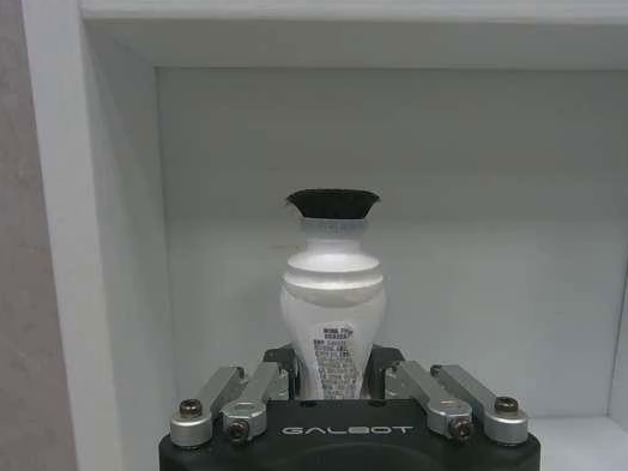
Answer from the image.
- the spot at <72, 82> distance from lens: 6 inches
- range to the white bottle at pixel <333, 316>: 7 inches
- nearer the camera, the spot at <273, 275> or the spot at <137, 234>: The spot at <137, 234>
- the spot at <210, 320> range from camera: 11 inches
- camera range to the spot at <58, 278>: 6 inches
- sensor-to-spot at <167, 351> distance: 10 inches
- distance from camera to the spot at <140, 174>: 8 inches
